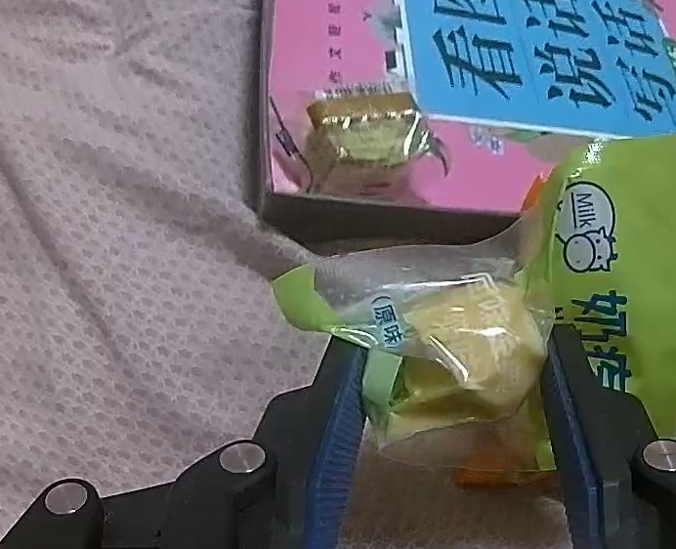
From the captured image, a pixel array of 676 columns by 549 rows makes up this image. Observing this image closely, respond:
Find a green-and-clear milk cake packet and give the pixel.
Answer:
(523, 311)

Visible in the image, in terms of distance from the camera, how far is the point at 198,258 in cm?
17.4

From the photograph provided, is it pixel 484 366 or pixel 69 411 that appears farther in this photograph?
pixel 69 411

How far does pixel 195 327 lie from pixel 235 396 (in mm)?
22

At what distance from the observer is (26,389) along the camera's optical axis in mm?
153

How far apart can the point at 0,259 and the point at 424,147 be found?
0.456 feet

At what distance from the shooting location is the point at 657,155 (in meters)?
0.11

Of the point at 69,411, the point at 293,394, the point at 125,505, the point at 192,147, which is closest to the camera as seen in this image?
the point at 125,505

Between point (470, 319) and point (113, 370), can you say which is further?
point (113, 370)

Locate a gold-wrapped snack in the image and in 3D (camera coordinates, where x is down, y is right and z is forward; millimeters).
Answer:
[366, 128], at (-46, 9, 186)

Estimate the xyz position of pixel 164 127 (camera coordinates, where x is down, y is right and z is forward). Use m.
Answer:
(-0.047, -0.060, 0.195)

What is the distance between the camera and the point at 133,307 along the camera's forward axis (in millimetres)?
162

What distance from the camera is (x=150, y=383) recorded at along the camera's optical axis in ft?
0.52

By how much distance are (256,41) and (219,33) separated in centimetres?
1.7

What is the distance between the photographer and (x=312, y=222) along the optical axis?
0.17 meters

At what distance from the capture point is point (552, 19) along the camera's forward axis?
0.872 feet

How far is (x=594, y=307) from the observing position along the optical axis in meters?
0.12

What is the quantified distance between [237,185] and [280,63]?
56 mm

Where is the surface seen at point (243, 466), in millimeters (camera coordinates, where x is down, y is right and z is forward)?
(28, -14, 84)
